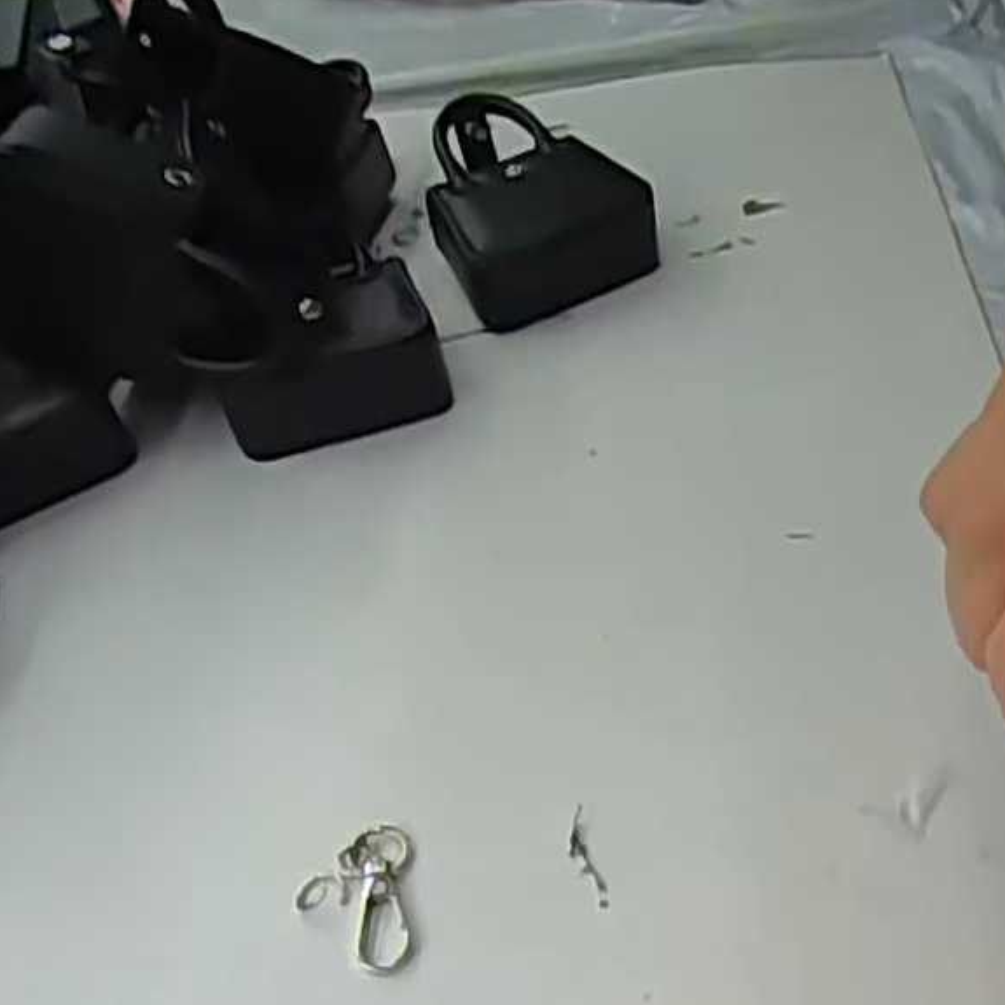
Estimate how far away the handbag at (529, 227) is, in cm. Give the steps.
Opposite edges: (505, 96), (505, 332)
Real size: about 9.4 cm
Apparent size = 332 - 96 = 236 px
Focal length: about 1250 px
Depth = focal length * real size / apparent size = 1250 * 9.4 / 236 = 49.8 cm
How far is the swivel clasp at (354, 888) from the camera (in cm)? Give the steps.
Opposite edges: (378, 824), (378, 977)
Real size: about 3.7 cm
Apparent size = 977 - 824 = 153 px
Depth = focal length * real size / apparent size = 1250 * 3.7 / 153 = 30.2 cm
